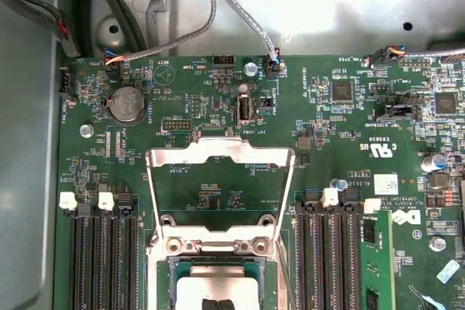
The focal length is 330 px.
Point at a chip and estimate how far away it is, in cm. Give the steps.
Position in the image: (445, 101)
Edges: (445, 93), (445, 114)
Size in the image = 114 − 93 = 21 px
Real size ≈ 1.2 cm
Distance = focal length × real size ÷ size in the image = 330 × 1.2 ÷ 21 = 18.9 cm
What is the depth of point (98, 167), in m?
0.19
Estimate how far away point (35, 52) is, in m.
0.17
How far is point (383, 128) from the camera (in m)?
0.18
